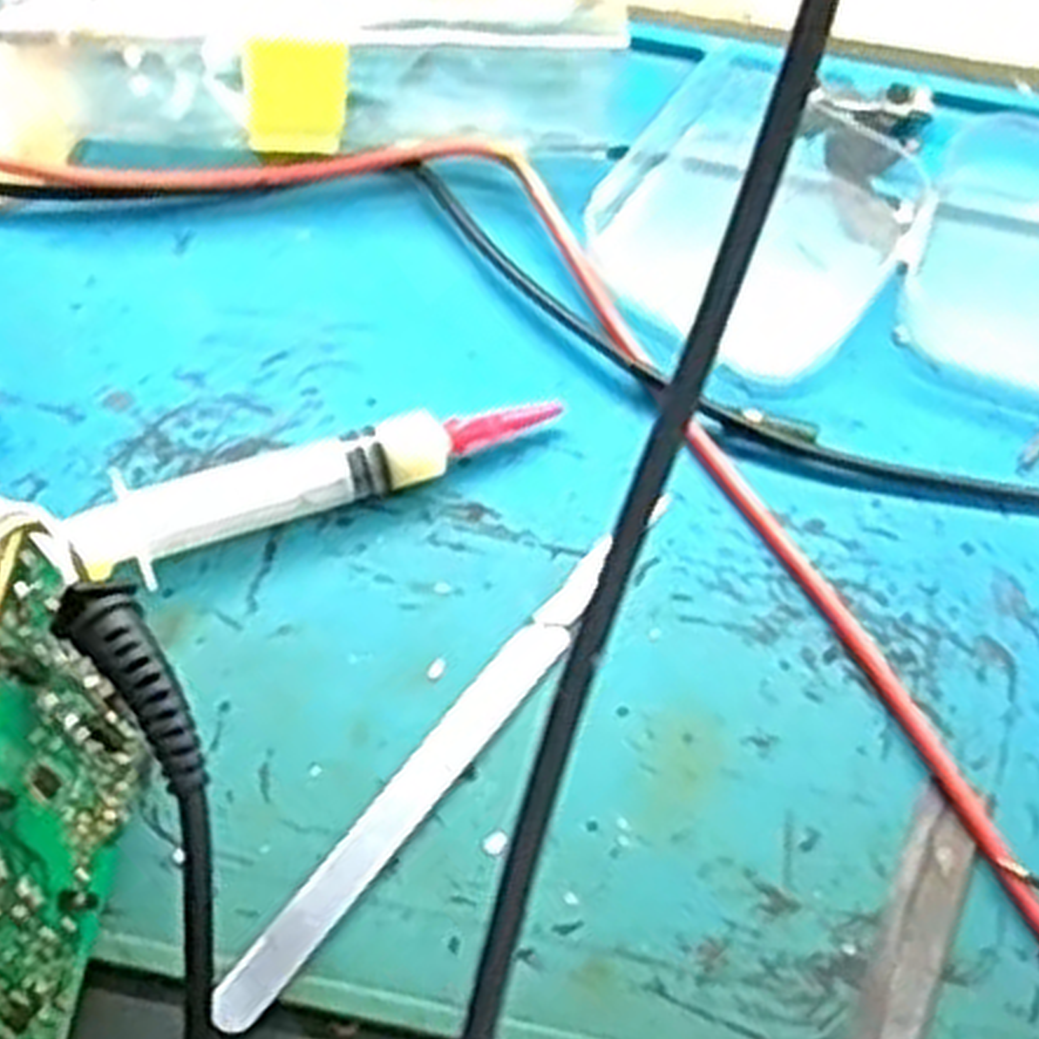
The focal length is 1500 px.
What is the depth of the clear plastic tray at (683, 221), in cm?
33.8
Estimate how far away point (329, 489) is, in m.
0.29
